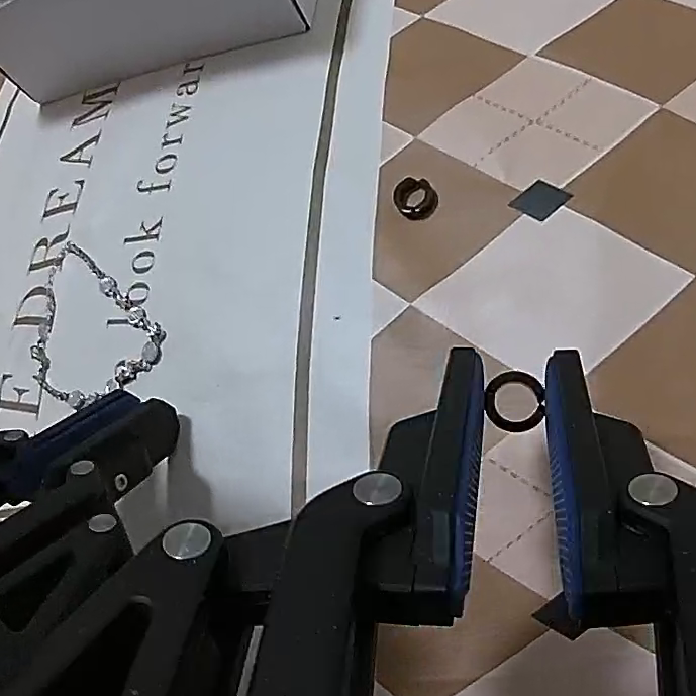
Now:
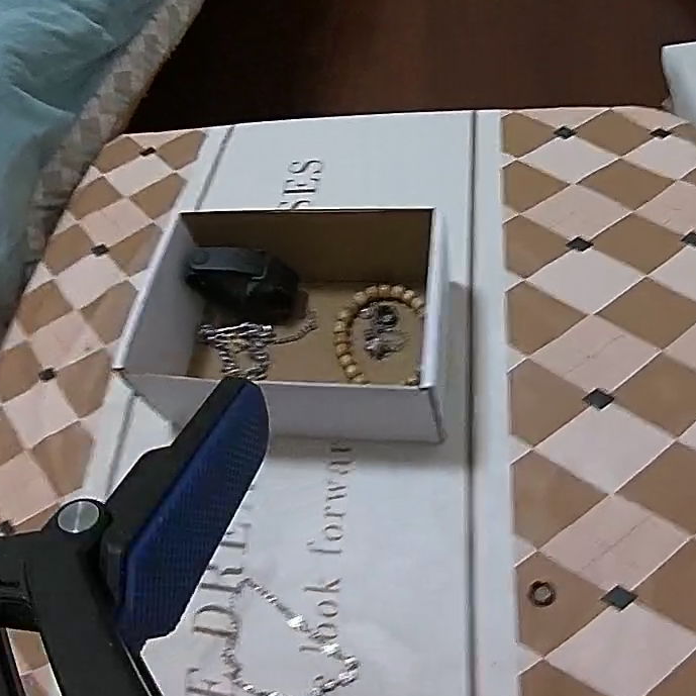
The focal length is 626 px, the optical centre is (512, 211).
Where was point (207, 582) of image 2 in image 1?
[38, 261]
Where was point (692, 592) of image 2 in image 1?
[666, 192]
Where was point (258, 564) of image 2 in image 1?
[83, 223]
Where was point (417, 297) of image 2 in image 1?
out of view
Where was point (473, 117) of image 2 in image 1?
out of view
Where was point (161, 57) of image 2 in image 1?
out of view
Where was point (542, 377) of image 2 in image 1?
out of view
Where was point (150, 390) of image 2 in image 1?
out of view
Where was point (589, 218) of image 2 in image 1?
out of view
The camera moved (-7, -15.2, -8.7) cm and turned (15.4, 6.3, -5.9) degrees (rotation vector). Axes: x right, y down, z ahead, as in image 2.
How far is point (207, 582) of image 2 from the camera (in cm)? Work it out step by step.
Match in image 1: (38, 261)
Lens distortion: too large to triangulate
Depth ≈ 27.1 cm
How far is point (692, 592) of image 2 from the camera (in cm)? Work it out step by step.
Match in image 1: (666, 192)
Lens distortion: too large to triangulate
Depth ≈ 27.5 cm
